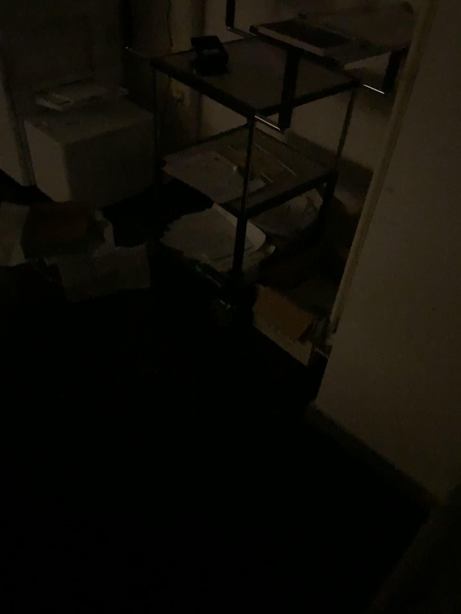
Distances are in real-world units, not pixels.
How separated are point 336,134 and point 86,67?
1.32 meters

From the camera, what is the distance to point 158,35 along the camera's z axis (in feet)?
8.44

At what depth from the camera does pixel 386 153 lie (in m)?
1.22

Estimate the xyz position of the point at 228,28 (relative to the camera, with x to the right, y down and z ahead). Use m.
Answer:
(-0.01, -1.22, 2.30)

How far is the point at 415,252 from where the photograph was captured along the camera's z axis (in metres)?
1.18

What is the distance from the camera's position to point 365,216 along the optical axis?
131 cm

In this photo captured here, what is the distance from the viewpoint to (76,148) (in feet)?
7.70

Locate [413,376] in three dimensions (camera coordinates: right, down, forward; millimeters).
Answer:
(488, 203, 1362)

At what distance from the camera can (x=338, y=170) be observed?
85.4 inches

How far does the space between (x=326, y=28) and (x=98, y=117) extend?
143 centimetres

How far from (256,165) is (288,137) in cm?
30

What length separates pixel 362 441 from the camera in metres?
1.66

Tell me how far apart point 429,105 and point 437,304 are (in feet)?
1.48

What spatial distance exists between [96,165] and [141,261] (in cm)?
54

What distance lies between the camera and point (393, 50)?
1334 mm

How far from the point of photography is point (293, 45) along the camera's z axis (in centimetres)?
123

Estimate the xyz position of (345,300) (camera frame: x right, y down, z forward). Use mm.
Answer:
(330, -2, 1453)
